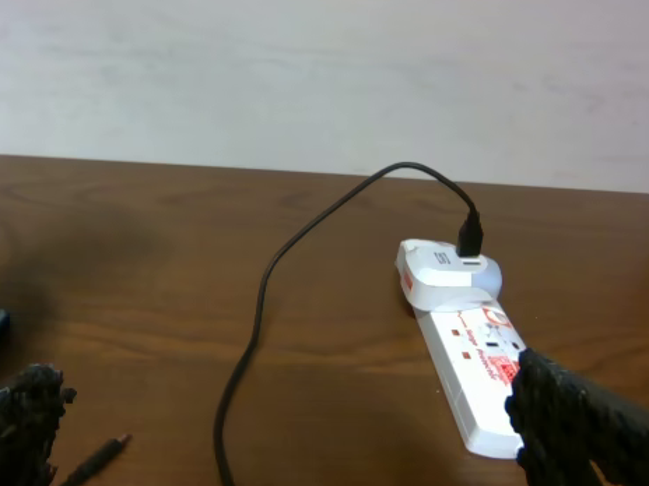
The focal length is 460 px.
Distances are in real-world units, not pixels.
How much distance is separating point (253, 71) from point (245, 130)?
75mm

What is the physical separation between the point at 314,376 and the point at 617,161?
558 millimetres

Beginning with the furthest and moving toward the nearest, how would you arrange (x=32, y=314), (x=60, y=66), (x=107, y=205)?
(x=60, y=66) > (x=107, y=205) > (x=32, y=314)

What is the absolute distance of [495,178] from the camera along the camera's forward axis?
64.7 cm

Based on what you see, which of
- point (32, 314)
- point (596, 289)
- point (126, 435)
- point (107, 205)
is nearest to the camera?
point (126, 435)

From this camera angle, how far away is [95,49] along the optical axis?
1.708 ft

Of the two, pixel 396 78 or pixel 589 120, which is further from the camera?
pixel 589 120

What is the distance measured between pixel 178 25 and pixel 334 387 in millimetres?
450

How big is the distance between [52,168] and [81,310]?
0.297m

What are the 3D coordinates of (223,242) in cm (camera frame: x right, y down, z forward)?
(-10.0, -0.1, 43.7)

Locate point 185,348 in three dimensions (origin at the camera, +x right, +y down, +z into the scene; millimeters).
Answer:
(-99, 75, 314)

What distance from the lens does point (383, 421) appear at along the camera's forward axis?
11.27 inches

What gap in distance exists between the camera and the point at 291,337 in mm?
338

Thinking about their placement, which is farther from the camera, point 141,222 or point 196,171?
point 196,171

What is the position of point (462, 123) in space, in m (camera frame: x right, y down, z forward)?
(0.175, -0.154, 0.605)

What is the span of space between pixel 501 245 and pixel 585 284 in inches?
3.22

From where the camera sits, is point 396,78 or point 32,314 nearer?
point 32,314

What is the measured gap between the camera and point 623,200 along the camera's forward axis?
62.6 cm

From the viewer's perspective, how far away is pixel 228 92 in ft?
1.838

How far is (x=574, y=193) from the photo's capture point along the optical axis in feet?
2.063

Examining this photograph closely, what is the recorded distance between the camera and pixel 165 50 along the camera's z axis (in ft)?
1.737

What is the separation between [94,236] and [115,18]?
0.900 ft

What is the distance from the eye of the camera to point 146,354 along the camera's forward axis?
0.305 metres
